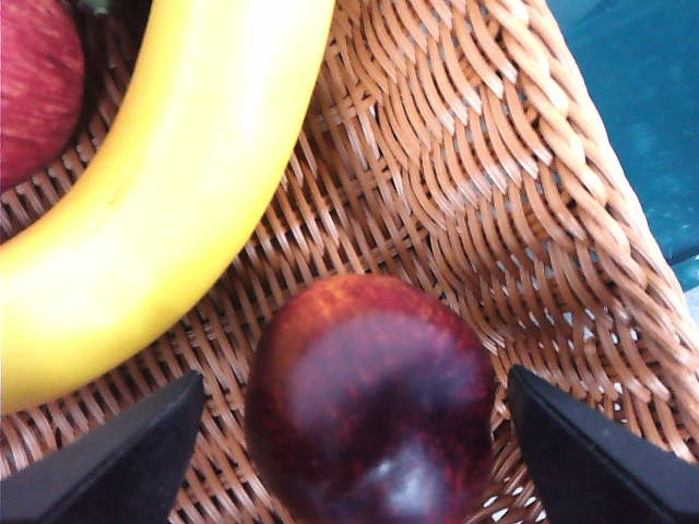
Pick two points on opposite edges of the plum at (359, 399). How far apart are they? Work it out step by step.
True size ≈ 5.4 cm
Opposite edges: (246, 399), (494, 399)
Size in pixels = 494 − 246 = 248 px
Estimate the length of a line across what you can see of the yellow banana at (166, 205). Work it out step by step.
True size ≈ 4.1 cm
Opposite edges: (92, 159), (239, 251)
Size in pixels = √((239 − 92)² + (251 − 159)²) = 173 px
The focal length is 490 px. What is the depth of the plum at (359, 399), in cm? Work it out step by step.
Distance = focal length × true size ÷ size in pixels = 490 × 5.4 ÷ 248 = 10.7 cm
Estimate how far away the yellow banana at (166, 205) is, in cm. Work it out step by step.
Distance = focal length × true size ÷ size in pixels = 490 × 4.1 ÷ 173 = 11.6 cm
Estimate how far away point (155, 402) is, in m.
0.103
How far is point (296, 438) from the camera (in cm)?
9.9
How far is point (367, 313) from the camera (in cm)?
10.5
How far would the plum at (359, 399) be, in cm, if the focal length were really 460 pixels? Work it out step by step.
Distance = focal length × true size ÷ size in pixels = 460 × 5.4 ÷ 248 = 10.0 cm
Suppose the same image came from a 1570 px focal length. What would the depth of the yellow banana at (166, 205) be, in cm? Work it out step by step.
Distance = focal length × true size ÷ size in pixels = 1570 × 4.1 ÷ 173 = 37.2 cm
